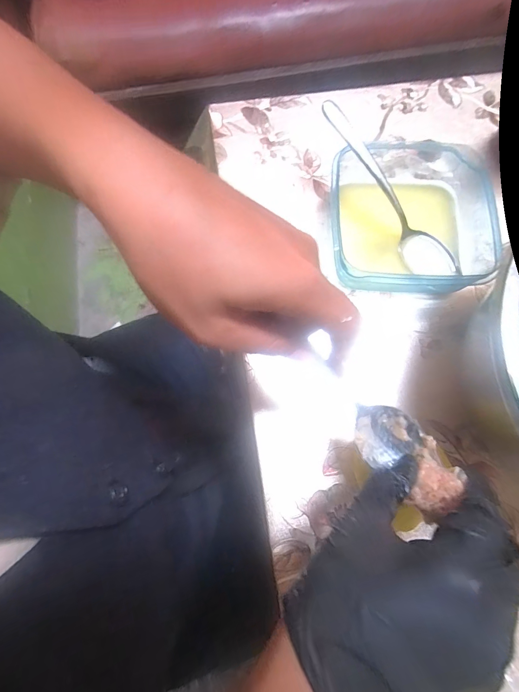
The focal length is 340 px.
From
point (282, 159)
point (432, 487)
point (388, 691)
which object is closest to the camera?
point (388, 691)

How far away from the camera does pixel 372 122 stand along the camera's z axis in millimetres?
360

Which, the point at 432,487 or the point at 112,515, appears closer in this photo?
the point at 112,515

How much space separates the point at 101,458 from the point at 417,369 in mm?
251

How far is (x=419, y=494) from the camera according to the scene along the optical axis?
198mm

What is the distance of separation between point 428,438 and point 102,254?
1.20 m

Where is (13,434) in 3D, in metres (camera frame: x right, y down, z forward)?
(-0.116, 0.042, 0.160)

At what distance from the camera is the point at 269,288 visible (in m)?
0.14

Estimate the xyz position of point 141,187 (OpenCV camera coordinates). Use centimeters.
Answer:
(-4.6, -6.2, 13.3)

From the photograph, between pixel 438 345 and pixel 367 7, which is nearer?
pixel 438 345

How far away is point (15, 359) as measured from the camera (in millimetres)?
176

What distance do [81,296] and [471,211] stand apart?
43.19 inches

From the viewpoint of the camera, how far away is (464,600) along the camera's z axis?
0.13 m

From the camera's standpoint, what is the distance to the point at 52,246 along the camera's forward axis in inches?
39.80

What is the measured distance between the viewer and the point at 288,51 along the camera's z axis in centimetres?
89.2

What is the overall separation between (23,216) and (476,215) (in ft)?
3.62

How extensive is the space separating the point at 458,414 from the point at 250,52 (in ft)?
3.42

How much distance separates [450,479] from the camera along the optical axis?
19.2 centimetres

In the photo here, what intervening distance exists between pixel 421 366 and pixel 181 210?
0.804ft

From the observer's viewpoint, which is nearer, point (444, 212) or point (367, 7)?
point (444, 212)

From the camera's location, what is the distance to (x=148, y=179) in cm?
13.4

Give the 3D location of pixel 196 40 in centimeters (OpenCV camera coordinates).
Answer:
(-16.4, -79.2, 87.8)

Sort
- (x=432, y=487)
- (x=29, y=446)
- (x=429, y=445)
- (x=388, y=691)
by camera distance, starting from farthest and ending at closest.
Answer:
1. (x=429, y=445)
2. (x=432, y=487)
3. (x=29, y=446)
4. (x=388, y=691)
